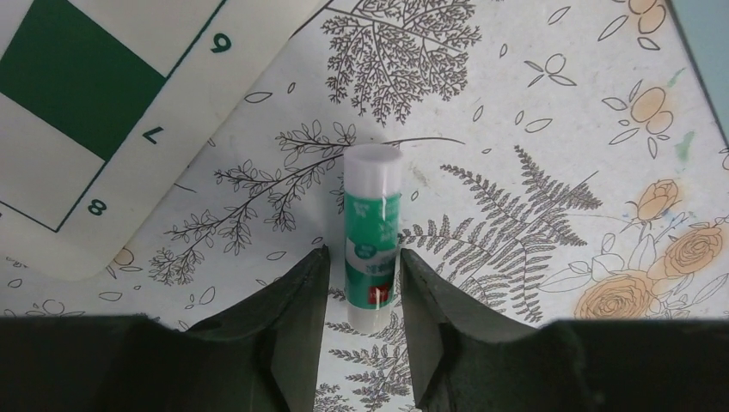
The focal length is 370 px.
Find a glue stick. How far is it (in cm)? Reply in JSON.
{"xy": [373, 160], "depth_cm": 11.7}
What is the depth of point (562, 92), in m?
0.129
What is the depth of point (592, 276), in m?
0.170
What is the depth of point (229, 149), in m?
0.128
